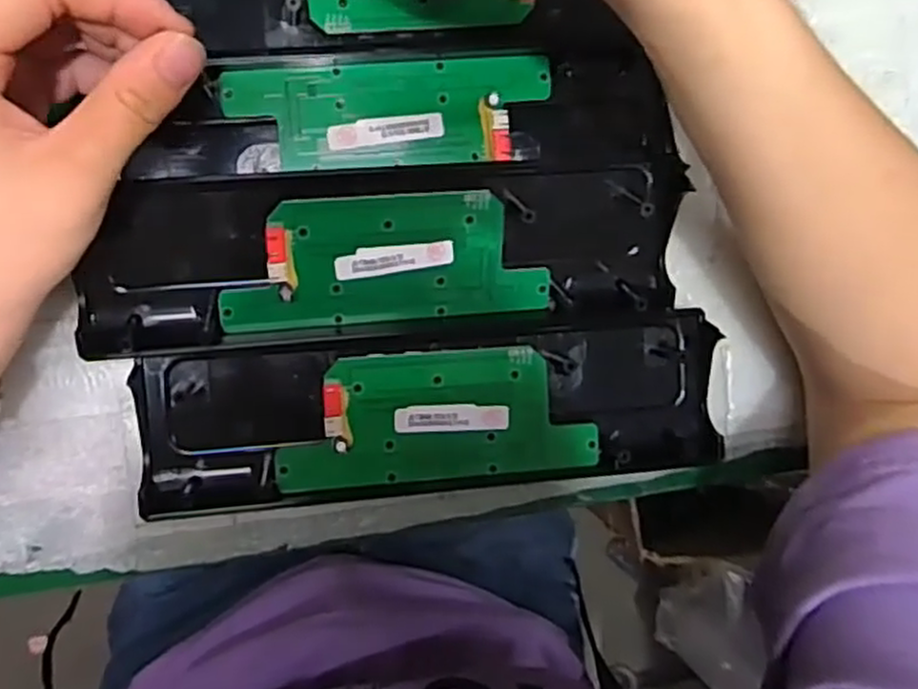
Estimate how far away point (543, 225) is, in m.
0.293
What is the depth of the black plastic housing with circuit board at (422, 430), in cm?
31.7
